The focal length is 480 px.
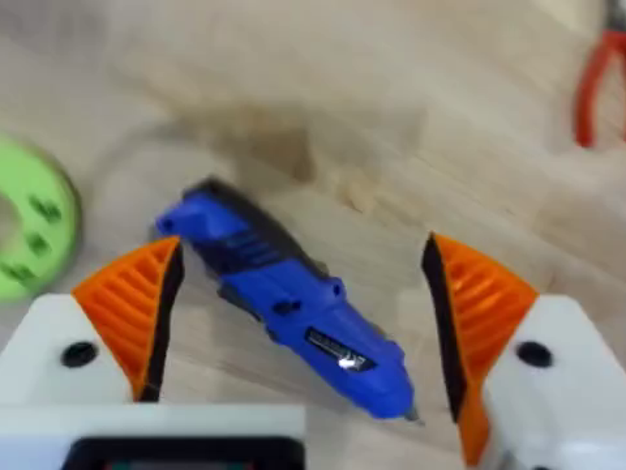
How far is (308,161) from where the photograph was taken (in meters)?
0.314

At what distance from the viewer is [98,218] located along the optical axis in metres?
0.286

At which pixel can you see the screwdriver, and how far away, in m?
(290, 307), 0.289 m

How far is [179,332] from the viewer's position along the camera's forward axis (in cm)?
31.3

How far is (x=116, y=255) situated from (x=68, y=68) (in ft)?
0.368

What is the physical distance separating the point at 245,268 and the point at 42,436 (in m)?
0.183

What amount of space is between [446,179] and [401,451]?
0.690ft

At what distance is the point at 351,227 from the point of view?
331mm

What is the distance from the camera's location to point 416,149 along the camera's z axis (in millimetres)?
333

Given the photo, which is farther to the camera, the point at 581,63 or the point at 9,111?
the point at 581,63

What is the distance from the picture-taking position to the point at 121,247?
0.293m

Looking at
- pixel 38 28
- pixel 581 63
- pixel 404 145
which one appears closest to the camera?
pixel 38 28

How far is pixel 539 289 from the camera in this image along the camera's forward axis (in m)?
0.382

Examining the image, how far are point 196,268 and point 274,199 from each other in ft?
0.223

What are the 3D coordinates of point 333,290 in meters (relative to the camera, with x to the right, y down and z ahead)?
(0.013, 0.035, 0.303)

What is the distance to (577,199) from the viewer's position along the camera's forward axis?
0.376 meters

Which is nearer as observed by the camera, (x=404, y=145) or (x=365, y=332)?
(x=365, y=332)

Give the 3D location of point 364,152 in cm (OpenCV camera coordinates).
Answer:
(3.5, -5.6, 32.3)
